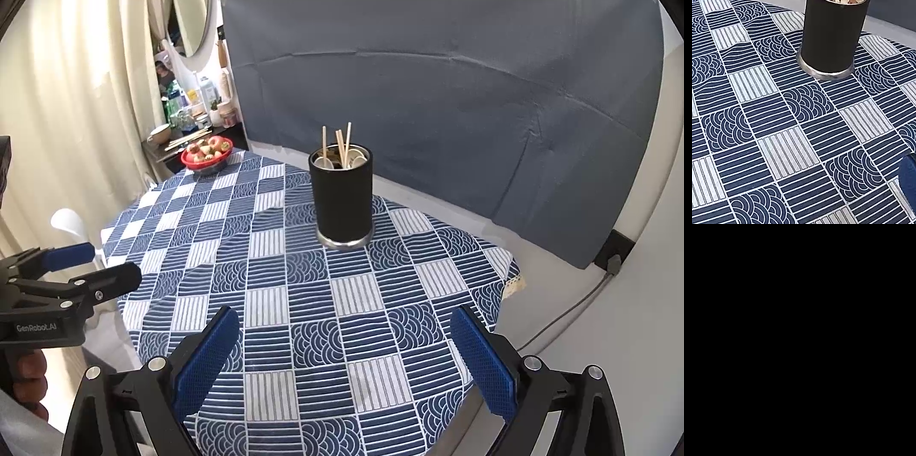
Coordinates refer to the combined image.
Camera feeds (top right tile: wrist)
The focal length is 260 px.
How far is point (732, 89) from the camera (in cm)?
47.1
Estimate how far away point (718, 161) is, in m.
0.369
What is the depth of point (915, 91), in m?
0.450
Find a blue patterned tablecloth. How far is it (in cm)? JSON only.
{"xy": [752, 129], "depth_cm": 41.0}
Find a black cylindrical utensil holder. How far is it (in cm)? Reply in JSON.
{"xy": [833, 30], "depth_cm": 41.1}
